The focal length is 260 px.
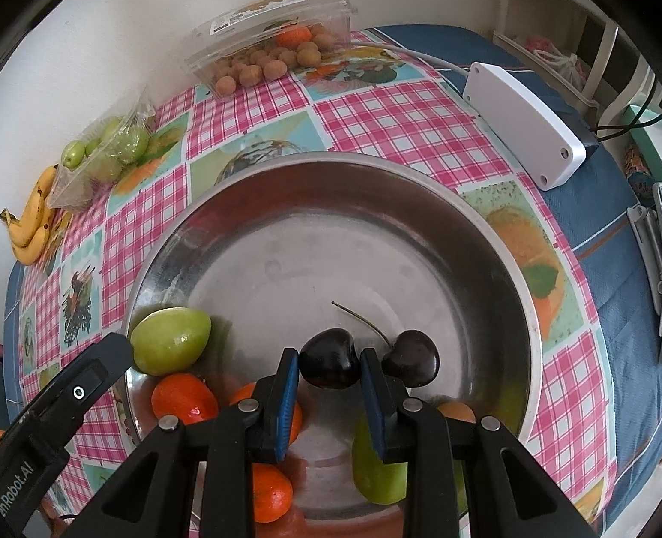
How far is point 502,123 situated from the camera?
0.500 ft

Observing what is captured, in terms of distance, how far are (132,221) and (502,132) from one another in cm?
33.3

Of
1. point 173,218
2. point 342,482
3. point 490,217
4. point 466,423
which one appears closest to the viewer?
point 466,423

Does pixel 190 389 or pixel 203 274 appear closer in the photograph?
pixel 190 389

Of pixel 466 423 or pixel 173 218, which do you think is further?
pixel 173 218

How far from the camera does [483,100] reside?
0.521 feet

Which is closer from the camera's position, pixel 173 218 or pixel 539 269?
pixel 539 269

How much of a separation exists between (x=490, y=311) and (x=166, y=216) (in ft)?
0.78

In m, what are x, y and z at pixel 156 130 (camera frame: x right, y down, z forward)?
(-0.223, -0.186, 0.250)

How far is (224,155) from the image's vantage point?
0.19 meters

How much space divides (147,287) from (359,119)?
19.4cm

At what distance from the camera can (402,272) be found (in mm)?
139

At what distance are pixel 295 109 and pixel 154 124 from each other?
0.633ft

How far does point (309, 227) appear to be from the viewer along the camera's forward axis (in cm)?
15.6

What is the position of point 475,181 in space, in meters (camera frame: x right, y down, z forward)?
(0.099, -0.061, 0.154)

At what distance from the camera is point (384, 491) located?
0.258ft

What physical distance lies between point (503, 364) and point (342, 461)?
9.7 centimetres

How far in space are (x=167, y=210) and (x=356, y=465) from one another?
225 millimetres

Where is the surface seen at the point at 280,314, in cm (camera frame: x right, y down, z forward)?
(-2.9, 2.6, 14.5)

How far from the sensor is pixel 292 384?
9.4 centimetres

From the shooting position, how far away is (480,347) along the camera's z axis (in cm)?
11.4

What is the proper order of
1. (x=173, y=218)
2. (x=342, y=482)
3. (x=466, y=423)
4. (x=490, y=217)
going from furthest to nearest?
1. (x=173, y=218)
2. (x=490, y=217)
3. (x=342, y=482)
4. (x=466, y=423)

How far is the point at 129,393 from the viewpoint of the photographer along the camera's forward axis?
11.1 centimetres
